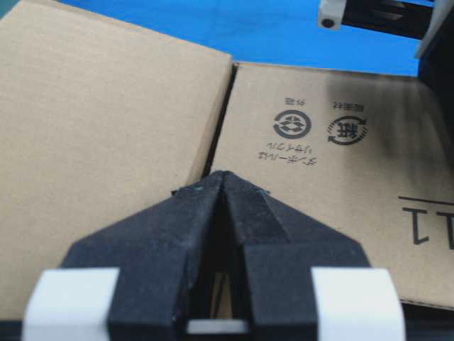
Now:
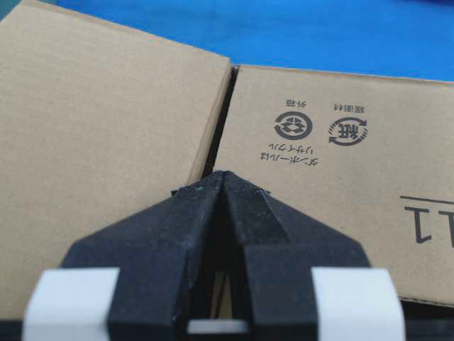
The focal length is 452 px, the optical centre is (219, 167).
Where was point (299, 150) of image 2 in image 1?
[297, 149]
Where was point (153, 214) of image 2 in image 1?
on the gripper
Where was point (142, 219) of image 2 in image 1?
on the gripper
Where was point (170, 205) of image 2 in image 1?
on the gripper
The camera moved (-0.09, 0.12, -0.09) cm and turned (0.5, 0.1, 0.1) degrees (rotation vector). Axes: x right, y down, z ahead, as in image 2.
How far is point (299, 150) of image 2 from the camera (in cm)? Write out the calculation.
Same point in image 1: (297, 149)
Lens distortion: small
With the camera's turn undone = (297, 149) rotated by (-0.5, -0.1, -0.1) degrees = (296, 153)
Shift in x = 296 − 299 = -3 px, too small to triangulate
Depth by eye ≈ 17.6 cm
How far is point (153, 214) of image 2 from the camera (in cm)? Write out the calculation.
Same point in image 1: it moves with the camera, so can't triangulate
Depth by eye ≈ 10.1 cm
